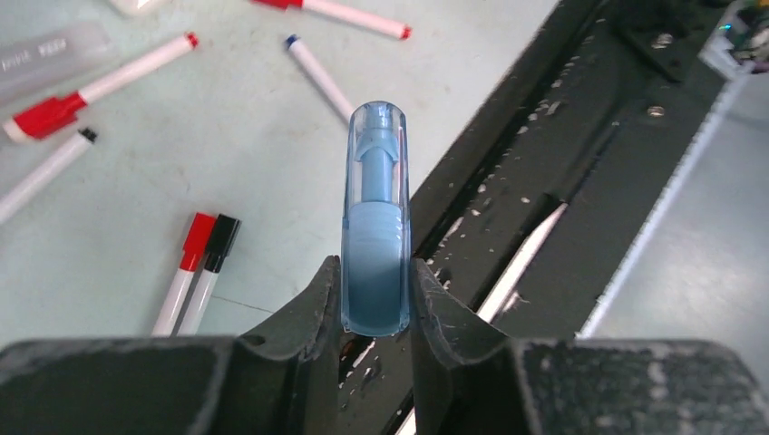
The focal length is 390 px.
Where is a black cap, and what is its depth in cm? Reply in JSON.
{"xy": [228, 224], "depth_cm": 22.3}
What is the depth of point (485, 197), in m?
0.270
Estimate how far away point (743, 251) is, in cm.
30.9
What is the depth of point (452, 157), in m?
0.270
